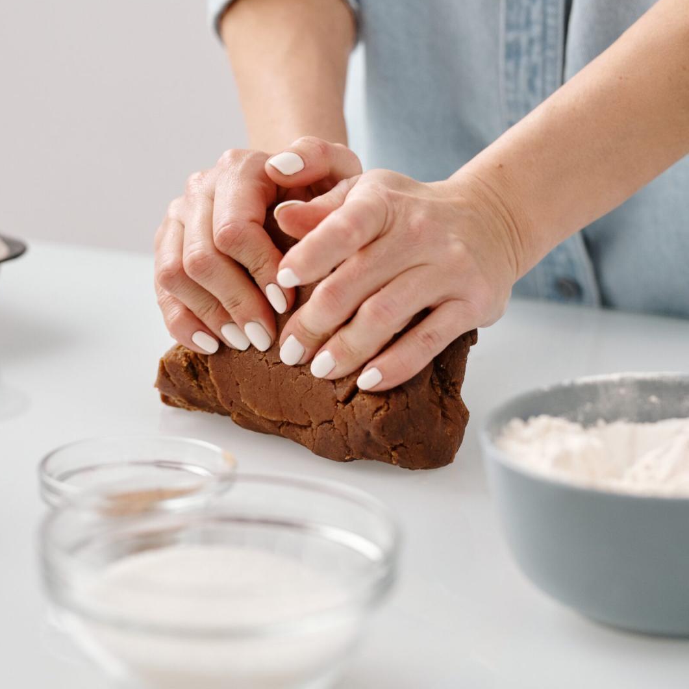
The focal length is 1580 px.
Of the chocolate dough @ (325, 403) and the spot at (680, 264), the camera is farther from the spot at (680, 264).
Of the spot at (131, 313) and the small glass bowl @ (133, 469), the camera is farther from the spot at (131, 313).
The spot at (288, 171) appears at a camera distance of 89.0cm.
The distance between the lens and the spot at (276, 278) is 85.6cm.
